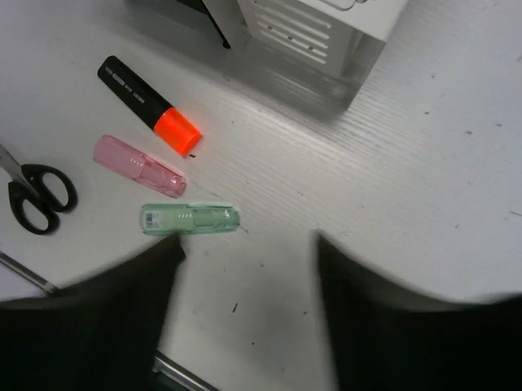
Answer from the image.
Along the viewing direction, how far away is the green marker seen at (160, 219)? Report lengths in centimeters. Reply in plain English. In camera coordinates, the green marker seen at (160, 219) has a depth of 27.1 centimeters.
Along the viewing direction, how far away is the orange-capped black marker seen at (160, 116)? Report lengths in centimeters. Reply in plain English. In camera coordinates, the orange-capped black marker seen at (160, 116) has a depth of 26.2 centimeters.
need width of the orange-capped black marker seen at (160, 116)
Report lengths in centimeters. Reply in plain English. The true width of the orange-capped black marker seen at (160, 116) is 2.5 centimeters.
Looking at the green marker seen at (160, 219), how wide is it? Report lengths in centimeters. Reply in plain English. The span of the green marker seen at (160, 219) from edge to edge is 2.5 centimeters.
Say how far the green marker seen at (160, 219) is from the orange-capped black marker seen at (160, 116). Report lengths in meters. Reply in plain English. The distance from the green marker seen at (160, 219) to the orange-capped black marker seen at (160, 116) is 0.086 meters.
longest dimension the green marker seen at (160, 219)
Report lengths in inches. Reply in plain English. The longest visible dimension of the green marker seen at (160, 219) is 3.4 inches.
